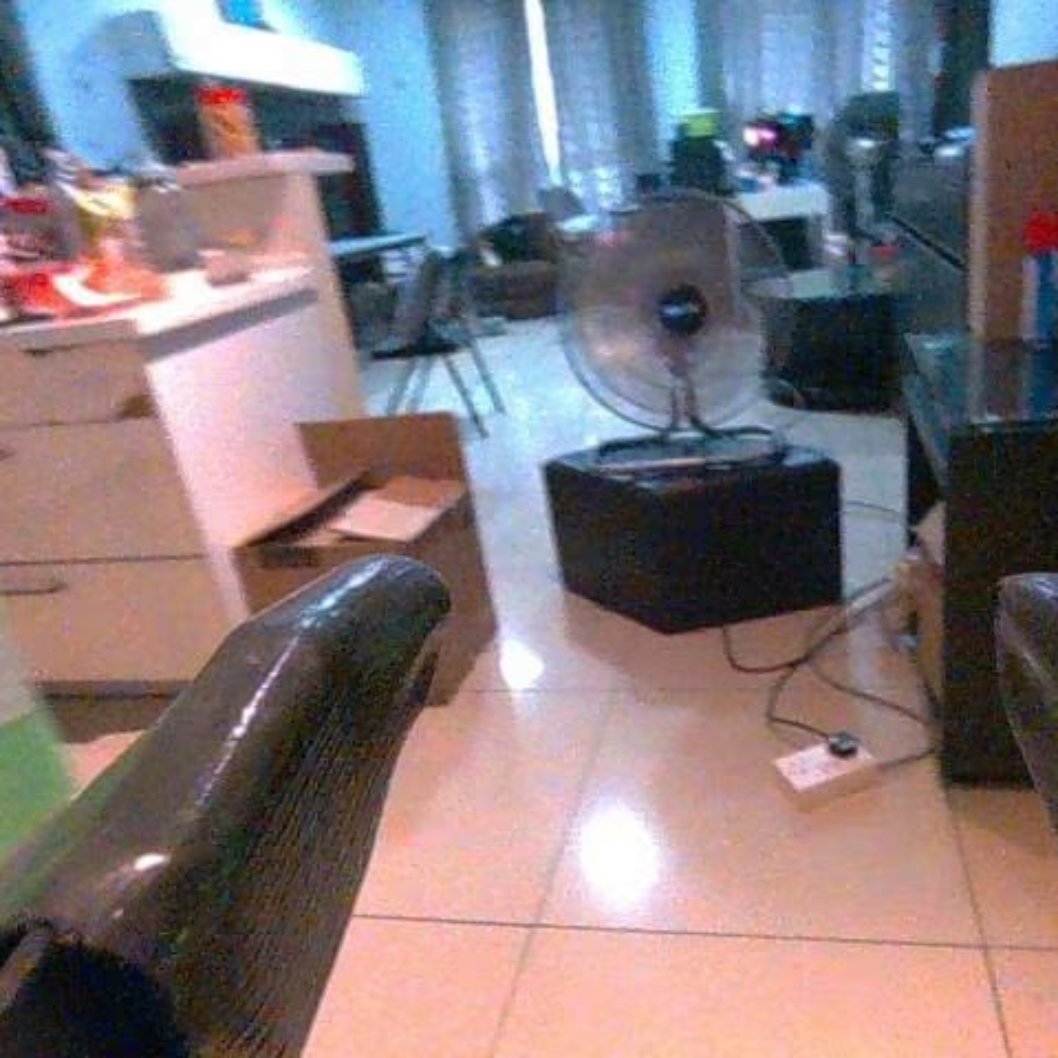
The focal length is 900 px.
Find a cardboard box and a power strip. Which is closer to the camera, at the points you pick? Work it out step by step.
Cardboard box: pixel (274, 552), depth ≈ 135.7 cm
Power strip: pixel (818, 776), depth ≈ 117.3 cm
Comparison: 117.3 < 135.7
Answer: power strip
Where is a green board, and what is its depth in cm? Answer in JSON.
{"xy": [1, 781], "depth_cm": 40.6}
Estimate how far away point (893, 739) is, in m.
1.260
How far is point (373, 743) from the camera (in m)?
0.084
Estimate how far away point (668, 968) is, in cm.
96.6
